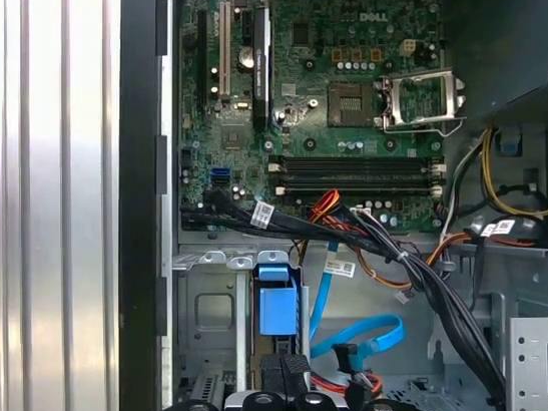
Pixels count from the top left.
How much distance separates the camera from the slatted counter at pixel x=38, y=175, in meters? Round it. 0.37 m.
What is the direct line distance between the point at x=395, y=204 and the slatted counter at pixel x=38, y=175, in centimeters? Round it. 34 cm.
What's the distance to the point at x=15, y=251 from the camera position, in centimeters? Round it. 37 cm.
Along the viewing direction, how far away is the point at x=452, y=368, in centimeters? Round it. 36 cm.
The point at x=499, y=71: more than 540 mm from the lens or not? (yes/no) No.
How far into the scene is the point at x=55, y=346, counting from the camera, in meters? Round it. 0.37 m.
